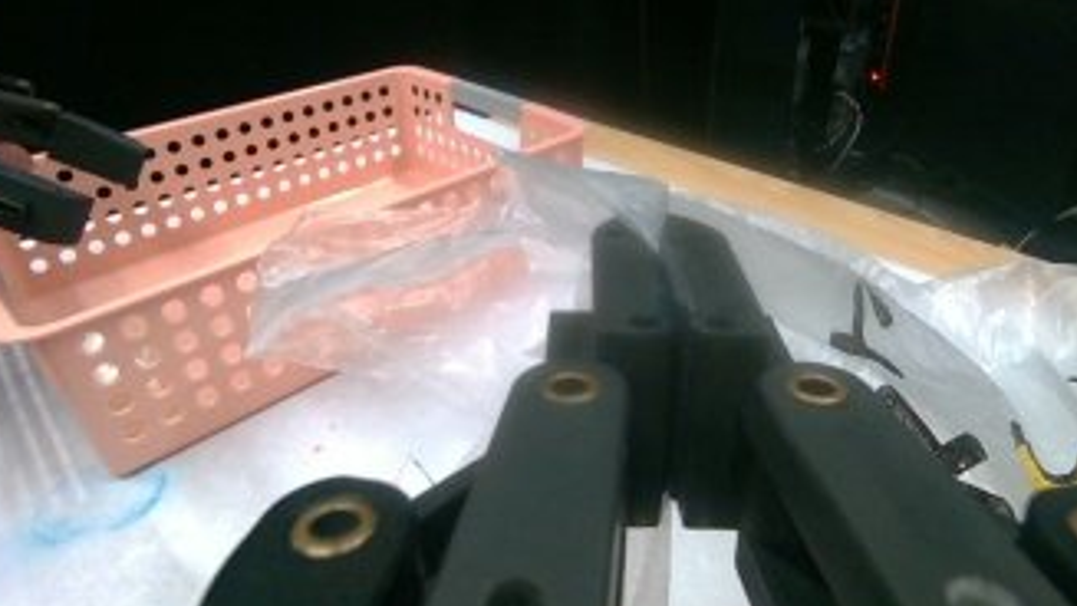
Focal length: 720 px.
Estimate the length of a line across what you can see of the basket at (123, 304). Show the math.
Physical size ≈ 28.5 cm
Opposite edges: (28, 344), (520, 98)
Size in the image = √((520 − 28)² + (344 − 98)²) = 550 px
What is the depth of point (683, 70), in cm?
163.5
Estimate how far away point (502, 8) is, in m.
1.322
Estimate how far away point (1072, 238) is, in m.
1.597
